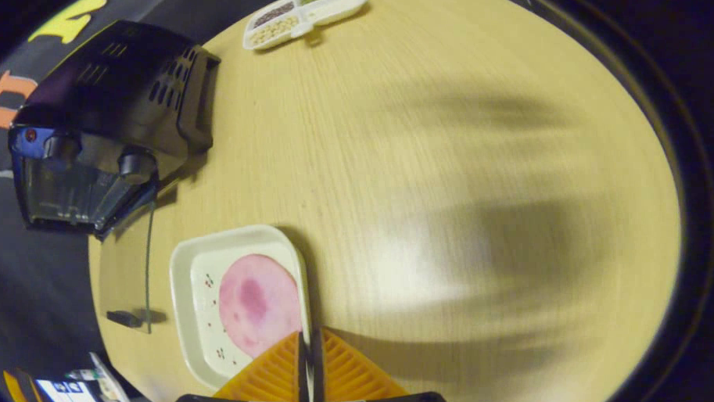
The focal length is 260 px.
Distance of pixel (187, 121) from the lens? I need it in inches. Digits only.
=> 7.2
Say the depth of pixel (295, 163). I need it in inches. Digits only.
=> 7.0
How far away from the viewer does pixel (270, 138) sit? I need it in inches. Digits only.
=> 7.6
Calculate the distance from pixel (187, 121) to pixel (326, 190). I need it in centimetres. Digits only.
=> 15.7
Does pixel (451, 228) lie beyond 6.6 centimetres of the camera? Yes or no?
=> yes
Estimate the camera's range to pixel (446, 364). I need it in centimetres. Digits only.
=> 10.8
